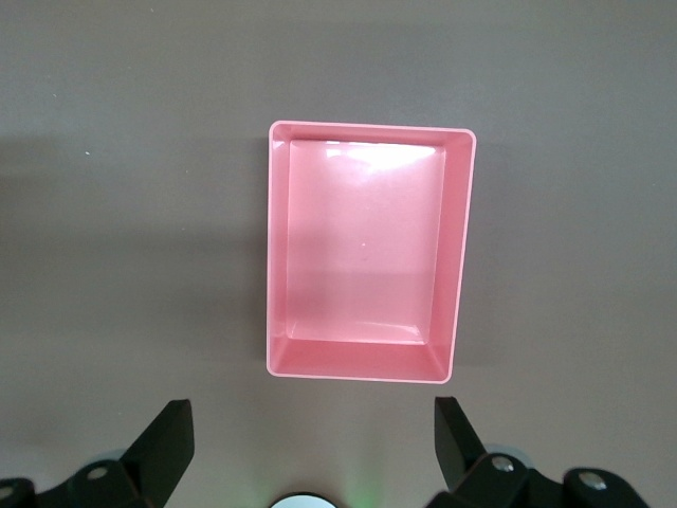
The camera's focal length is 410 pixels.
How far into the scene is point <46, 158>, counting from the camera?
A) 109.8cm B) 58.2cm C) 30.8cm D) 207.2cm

B

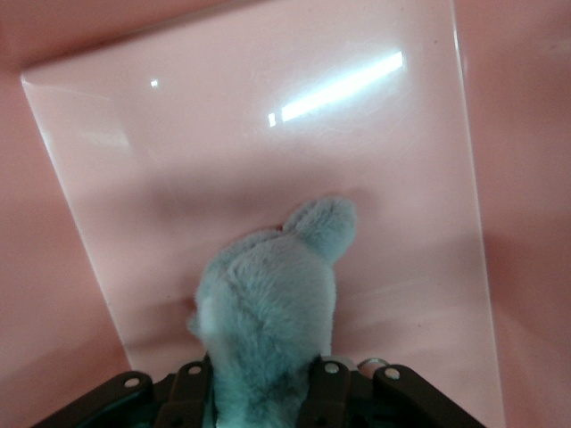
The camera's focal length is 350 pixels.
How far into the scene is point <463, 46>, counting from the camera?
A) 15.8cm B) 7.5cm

A

